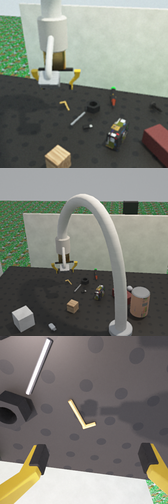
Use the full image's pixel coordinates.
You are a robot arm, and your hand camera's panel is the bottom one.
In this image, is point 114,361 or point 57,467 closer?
point 114,361

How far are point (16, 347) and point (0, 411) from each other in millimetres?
79

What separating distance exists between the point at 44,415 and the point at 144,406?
132 mm

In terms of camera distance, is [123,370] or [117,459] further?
[117,459]

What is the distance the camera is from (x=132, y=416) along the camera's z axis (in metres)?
0.173

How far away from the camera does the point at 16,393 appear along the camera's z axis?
0.162 meters

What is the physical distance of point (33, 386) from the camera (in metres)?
0.155

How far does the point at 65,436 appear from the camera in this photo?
20.4cm

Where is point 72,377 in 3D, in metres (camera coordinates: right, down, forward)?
(-0.013, -0.046, 0.146)

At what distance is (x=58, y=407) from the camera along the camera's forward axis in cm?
17.2

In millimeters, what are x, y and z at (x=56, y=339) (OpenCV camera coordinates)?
(-25, -75, 125)

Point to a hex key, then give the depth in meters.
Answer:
(79, 416), 0.173 meters

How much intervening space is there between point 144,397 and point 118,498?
0.543 metres

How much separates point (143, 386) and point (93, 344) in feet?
0.235

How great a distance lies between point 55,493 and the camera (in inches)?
20.71

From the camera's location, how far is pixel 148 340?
119 mm

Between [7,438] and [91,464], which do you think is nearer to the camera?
[7,438]

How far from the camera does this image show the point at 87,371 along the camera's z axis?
0.462 feet
